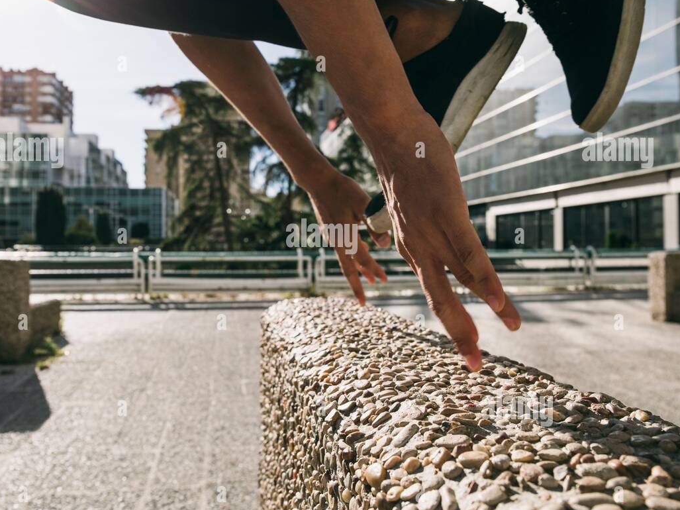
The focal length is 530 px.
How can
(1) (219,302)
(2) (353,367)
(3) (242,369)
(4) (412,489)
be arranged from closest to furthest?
1. (4) (412,489)
2. (2) (353,367)
3. (3) (242,369)
4. (1) (219,302)

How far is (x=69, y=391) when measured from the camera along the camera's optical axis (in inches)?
154

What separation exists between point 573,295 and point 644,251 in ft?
10.7

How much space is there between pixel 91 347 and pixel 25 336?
0.72 metres

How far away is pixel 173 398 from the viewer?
3768 millimetres

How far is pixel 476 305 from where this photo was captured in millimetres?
9509

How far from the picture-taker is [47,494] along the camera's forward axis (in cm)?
218

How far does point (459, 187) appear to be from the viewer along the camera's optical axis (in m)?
0.75

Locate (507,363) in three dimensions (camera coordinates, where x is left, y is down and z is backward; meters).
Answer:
(-0.37, 0.24, -1.17)

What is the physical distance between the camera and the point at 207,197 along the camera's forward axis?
22040 millimetres

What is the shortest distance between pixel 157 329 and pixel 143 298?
3.82m

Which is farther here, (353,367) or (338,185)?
(338,185)

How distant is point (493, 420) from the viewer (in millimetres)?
762

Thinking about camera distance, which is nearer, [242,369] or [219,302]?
[242,369]

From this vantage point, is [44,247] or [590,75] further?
[44,247]

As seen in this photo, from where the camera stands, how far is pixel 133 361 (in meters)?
4.91

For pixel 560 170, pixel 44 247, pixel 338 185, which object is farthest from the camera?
pixel 44 247

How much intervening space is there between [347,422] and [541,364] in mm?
4636

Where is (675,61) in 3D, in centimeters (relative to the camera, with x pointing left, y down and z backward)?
(-1170, -676, -1907)

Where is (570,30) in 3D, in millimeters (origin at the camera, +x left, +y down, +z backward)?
(-474, -462, -1120)

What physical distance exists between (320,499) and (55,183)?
247 feet

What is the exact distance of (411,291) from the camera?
12.1 metres

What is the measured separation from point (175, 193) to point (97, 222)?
1047 inches
